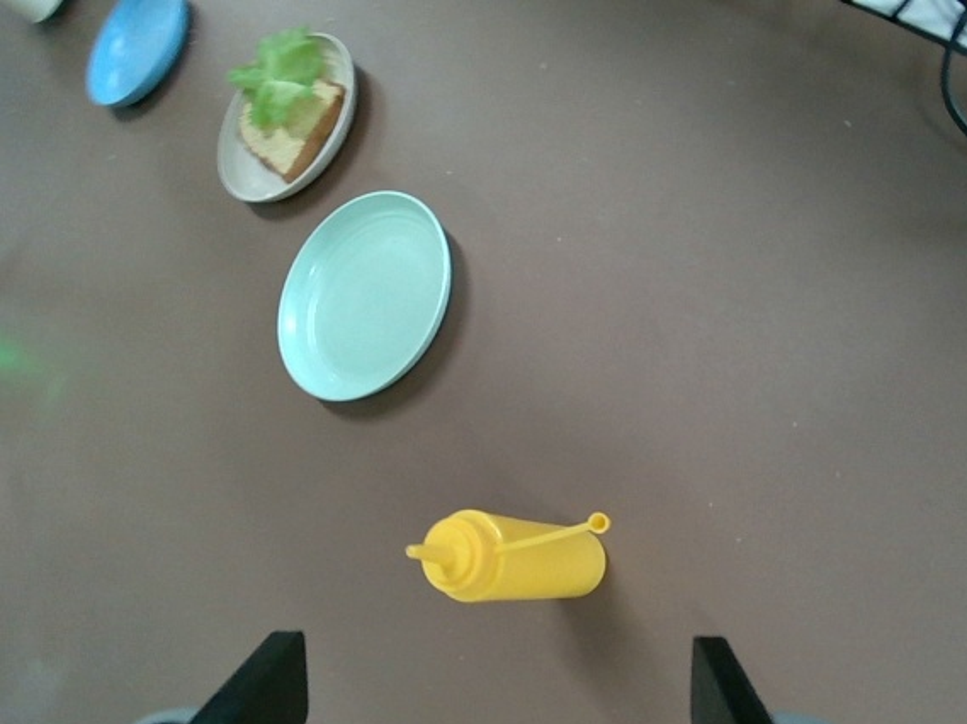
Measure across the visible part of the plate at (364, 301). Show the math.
Real size: about 19.5 cm
Opposite edges: (316, 394), (413, 200)
Size in the image = sqrt((413 - 316)^2 + (394 - 200)^2) = 217 px
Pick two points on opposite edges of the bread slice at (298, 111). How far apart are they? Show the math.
Real size: about 11.6 cm
Opposite edges: (255, 155), (329, 82)
Size in the image = sqrt((329 - 255)^2 + (155 - 82)^2) = 104 px
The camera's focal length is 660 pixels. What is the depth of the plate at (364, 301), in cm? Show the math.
Depth = focal length * real size / size in the image = 660 * 19.5 / 217 = 59.3 cm
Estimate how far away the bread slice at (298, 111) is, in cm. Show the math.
Depth = focal length * real size / size in the image = 660 * 11.6 / 104 = 73.6 cm
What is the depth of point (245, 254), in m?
0.721
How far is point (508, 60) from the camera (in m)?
0.602
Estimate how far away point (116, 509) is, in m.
0.727
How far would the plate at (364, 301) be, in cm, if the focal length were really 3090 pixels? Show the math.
Depth = focal length * real size / size in the image = 3090 * 19.5 / 217 = 277.7 cm
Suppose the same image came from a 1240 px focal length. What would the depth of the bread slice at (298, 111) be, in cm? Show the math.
Depth = focal length * real size / size in the image = 1240 * 11.6 / 104 = 138.3 cm
